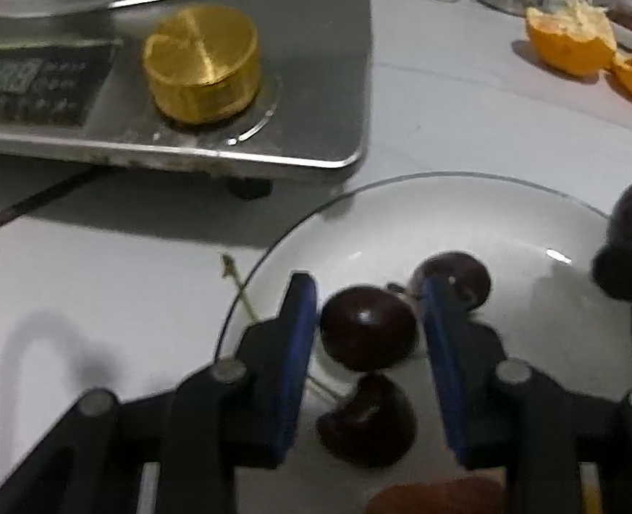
[request] between the spot at 153,237 and the spot at 265,160 which is further from camera
[reply] spot at 153,237
[request] between the spot at 525,368 and the spot at 357,341 which is further from camera
[reply] spot at 357,341
[request] between the spot at 105,140 and the spot at 496,364 which is further from camera
[reply] spot at 105,140
[request] How far back from the lens is the spot at 154,188 (m)? Number only.
[reply] 0.211
[request] What is the direct line distance between the spot at 357,341 and the spot at 265,160 (m)? Number only.
[reply] 0.062
